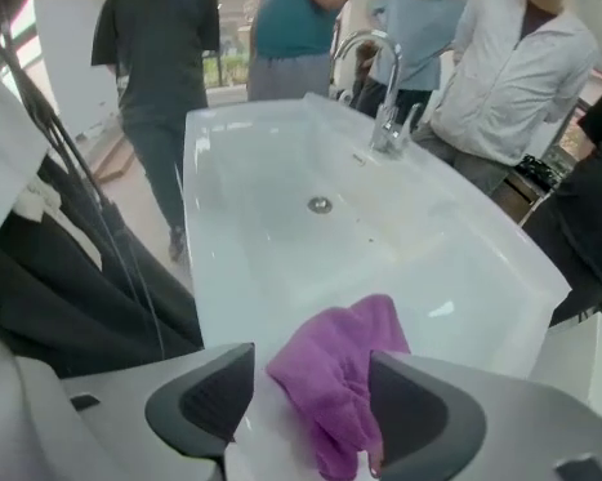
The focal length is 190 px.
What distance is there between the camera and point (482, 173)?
54.6 cm

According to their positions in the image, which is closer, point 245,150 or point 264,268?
point 264,268

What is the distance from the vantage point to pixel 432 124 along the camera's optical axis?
60.3 cm

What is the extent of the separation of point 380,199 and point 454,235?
17.7 cm

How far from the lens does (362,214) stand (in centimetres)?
46.9

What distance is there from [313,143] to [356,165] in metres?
0.209

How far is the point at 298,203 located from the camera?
516 millimetres

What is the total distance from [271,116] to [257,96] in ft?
1.141

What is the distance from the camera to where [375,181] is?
423 millimetres

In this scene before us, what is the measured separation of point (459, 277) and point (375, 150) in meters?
0.350

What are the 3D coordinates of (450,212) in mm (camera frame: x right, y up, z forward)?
(298, 62, 326)

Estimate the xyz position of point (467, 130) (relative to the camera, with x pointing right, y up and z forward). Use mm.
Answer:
(560, 392, 490)

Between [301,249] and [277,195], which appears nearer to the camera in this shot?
[301,249]

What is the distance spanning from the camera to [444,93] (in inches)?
20.44

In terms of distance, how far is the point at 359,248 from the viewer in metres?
0.417

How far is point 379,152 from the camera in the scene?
43.8cm

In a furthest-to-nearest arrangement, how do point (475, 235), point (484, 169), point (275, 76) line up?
point (275, 76)
point (484, 169)
point (475, 235)

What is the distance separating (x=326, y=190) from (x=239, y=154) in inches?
12.13

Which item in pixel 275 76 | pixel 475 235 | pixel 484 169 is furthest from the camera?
pixel 275 76

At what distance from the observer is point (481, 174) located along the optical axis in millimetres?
552

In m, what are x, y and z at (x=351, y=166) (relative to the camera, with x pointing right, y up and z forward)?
(0.128, 0.192, 0.480)

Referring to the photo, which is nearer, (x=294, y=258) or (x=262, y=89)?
(x=294, y=258)

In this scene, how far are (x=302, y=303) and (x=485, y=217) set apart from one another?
396 millimetres
